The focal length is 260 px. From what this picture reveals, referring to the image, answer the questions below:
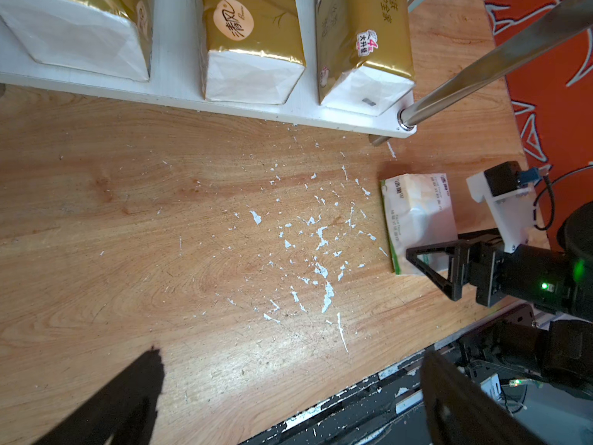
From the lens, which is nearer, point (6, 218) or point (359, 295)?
point (6, 218)

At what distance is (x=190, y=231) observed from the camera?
0.294m

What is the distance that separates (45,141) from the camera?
24.9 cm

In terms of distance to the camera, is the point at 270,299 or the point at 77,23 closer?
the point at 77,23

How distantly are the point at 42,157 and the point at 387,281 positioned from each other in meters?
0.440

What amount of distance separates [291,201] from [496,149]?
48.3cm

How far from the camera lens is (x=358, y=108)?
1.038 feet

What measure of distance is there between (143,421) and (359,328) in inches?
12.73

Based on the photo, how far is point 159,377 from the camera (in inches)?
3.82

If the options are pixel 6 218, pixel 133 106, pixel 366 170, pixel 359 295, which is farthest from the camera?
pixel 366 170

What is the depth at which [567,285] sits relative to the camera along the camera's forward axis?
274 millimetres

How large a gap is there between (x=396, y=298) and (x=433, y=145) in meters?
0.267

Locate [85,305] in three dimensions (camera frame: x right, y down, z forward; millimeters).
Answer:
(-206, 76, 248)

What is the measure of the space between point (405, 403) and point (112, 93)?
1.652 ft

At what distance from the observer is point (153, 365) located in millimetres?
92

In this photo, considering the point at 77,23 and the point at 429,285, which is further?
the point at 429,285

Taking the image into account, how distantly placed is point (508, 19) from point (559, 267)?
664 mm

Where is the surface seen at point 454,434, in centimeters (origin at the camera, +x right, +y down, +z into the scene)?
(4.7, 5.9, 8.1)

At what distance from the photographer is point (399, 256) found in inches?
15.42

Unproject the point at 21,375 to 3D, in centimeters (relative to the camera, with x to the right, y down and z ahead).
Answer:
(-24.3, 12.7, 22.4)

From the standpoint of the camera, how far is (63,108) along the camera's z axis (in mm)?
258

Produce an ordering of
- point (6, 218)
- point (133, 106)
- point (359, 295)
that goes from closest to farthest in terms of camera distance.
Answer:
point (6, 218), point (133, 106), point (359, 295)

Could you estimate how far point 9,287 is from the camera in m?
0.227
